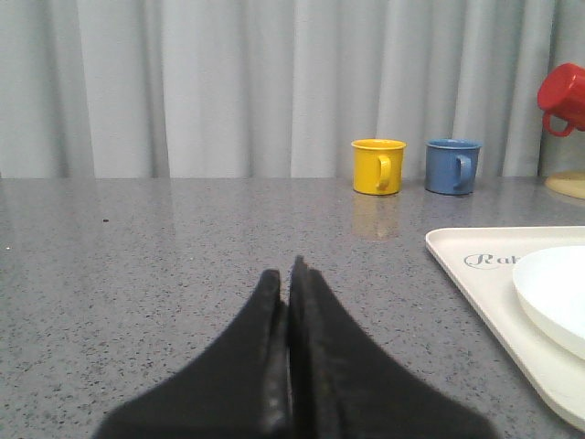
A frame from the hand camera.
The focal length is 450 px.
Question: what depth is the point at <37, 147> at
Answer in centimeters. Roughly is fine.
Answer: 71

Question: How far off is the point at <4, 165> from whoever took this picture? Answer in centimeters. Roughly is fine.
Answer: 72

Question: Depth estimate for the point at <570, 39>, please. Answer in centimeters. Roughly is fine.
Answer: 67

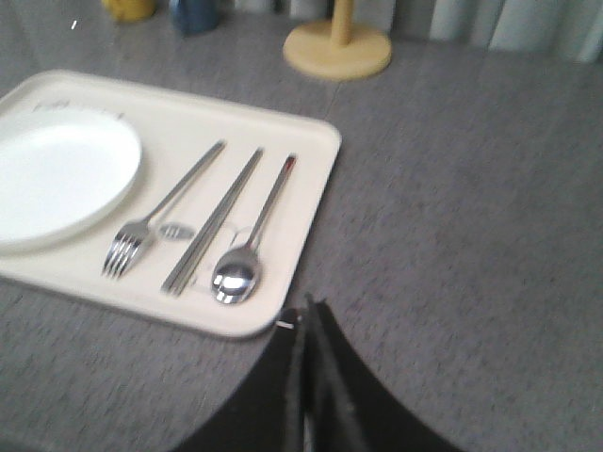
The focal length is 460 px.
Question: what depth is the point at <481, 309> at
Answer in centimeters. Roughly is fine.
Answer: 36

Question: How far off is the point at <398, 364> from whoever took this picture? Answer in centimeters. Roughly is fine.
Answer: 33

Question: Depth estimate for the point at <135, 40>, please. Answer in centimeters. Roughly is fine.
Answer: 66

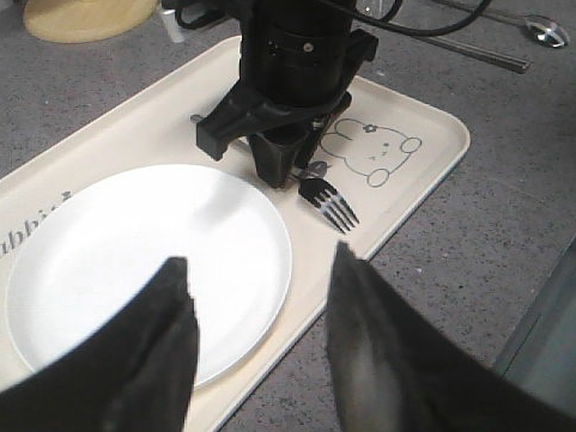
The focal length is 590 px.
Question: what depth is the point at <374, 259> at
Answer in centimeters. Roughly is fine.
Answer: 40

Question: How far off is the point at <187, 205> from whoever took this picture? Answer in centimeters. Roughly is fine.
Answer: 43

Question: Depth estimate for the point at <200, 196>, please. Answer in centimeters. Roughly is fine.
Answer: 43

